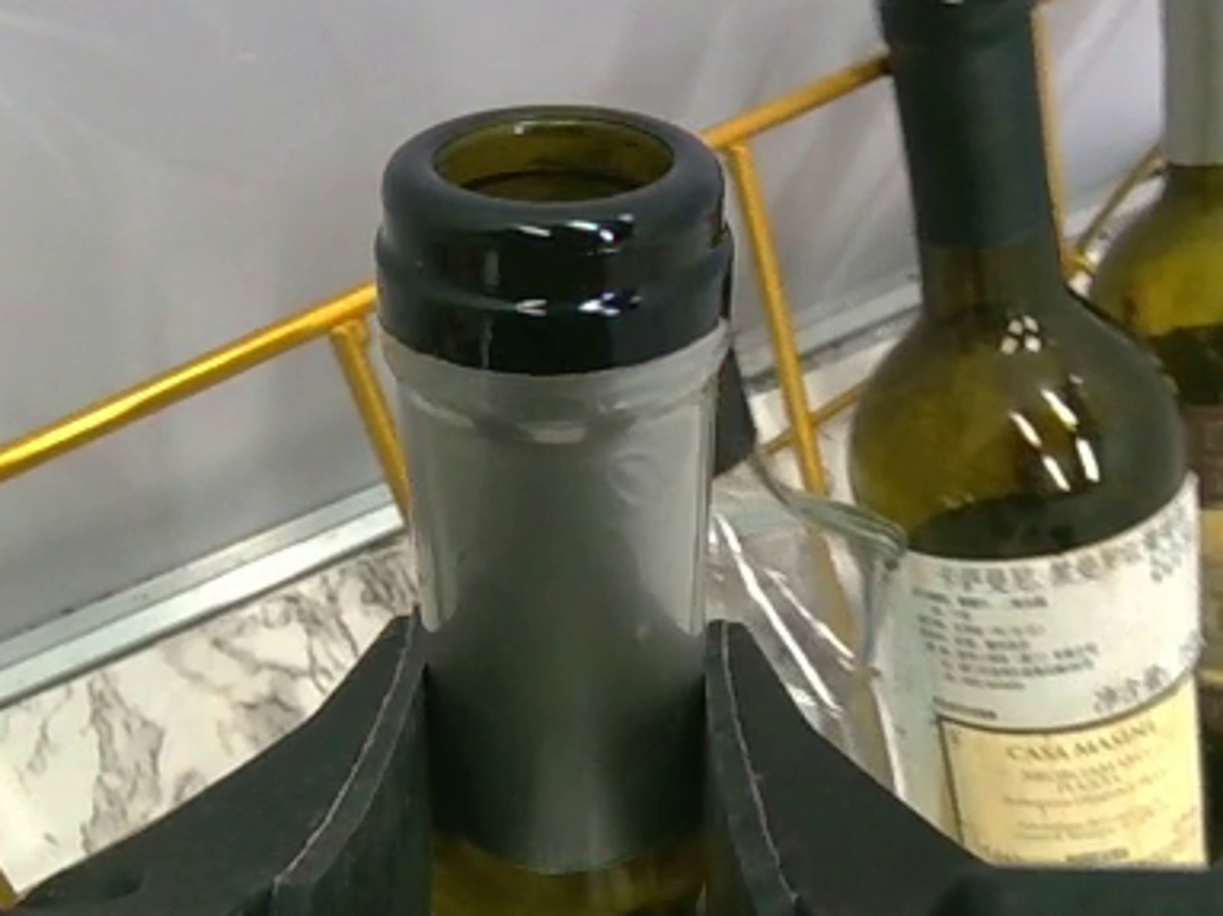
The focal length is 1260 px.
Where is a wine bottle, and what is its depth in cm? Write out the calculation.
Pixel: (1020, 445)
Edges: (850, 434), (1161, 380)
Span in the image = √((1161 − 850)² + (434 − 380)²) = 316 px
Physical span ≈ 6.5 cm
Distance from the camera = focal length × physical span / span in the image = 1260 × 6.5 / 316 = 25.9 cm
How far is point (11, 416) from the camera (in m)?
0.30
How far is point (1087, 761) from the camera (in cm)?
27.8
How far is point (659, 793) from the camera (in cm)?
9.3
